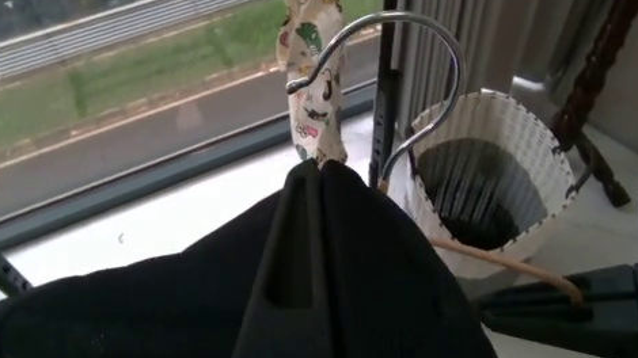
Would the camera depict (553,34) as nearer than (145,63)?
No

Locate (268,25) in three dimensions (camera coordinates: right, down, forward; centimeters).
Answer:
(-16.2, -48.2, 138.3)

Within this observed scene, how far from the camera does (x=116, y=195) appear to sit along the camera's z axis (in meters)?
1.394

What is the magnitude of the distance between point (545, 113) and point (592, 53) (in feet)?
1.852

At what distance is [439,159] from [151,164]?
93.9 centimetres

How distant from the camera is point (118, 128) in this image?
1.371 m

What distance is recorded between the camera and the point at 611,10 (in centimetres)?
113.7

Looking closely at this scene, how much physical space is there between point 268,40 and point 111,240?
0.807 metres

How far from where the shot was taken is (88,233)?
4.441 feet

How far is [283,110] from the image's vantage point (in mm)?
1610

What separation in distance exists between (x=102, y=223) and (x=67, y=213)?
0.112m

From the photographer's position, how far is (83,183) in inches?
56.63

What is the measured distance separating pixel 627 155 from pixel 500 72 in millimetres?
490

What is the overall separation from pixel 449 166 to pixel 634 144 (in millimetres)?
704

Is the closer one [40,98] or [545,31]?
[40,98]

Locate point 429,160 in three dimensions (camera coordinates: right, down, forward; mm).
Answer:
(292, -48, 1213)

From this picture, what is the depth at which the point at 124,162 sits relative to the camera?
4.777ft

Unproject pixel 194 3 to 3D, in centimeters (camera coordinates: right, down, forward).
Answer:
(-35.6, -50.1, 124.0)

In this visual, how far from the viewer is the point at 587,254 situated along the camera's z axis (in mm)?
1315

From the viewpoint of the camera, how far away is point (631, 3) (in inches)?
42.50
